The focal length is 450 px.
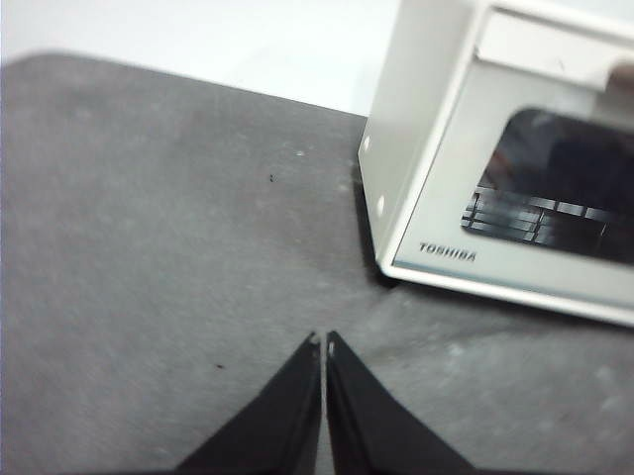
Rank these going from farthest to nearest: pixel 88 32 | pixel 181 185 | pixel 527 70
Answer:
1. pixel 88 32
2. pixel 181 185
3. pixel 527 70

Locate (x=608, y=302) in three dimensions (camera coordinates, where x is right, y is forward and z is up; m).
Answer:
(0.219, 0.348, -0.050)

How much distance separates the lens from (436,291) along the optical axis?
360mm

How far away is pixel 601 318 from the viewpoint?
35.1 centimetres

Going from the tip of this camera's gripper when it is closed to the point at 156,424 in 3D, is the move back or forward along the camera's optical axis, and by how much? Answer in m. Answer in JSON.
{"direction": "forward", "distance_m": 0.094}

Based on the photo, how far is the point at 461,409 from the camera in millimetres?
268

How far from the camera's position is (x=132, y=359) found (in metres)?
0.243

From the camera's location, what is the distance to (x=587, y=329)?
0.369 m

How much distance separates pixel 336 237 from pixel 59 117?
1.028 ft

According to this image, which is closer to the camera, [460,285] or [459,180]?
[459,180]

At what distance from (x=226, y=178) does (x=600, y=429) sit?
355mm

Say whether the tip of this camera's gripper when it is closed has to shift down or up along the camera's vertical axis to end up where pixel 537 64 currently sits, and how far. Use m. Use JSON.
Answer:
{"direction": "up", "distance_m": 0.122}

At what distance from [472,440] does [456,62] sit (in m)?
0.209

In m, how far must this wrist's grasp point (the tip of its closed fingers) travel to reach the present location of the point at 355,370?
0.029

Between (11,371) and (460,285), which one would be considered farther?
(460,285)

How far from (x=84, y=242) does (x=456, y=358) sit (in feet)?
0.869

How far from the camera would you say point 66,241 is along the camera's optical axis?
0.308m

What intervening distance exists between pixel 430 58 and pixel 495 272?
15.5 cm

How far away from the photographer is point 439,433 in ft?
0.823

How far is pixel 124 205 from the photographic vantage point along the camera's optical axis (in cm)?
35.9

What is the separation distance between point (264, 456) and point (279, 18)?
0.648 metres

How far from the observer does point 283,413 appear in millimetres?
79

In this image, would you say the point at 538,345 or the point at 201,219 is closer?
the point at 538,345

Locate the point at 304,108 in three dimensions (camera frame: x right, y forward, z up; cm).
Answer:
(-2.9, 66.6, 19.2)

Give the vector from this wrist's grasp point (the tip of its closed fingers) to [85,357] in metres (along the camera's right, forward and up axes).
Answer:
(-0.126, 0.115, -0.033)

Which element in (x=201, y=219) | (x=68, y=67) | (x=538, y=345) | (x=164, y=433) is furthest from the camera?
(x=68, y=67)

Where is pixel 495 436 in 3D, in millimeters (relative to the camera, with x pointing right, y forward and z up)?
(98, 259, -114)
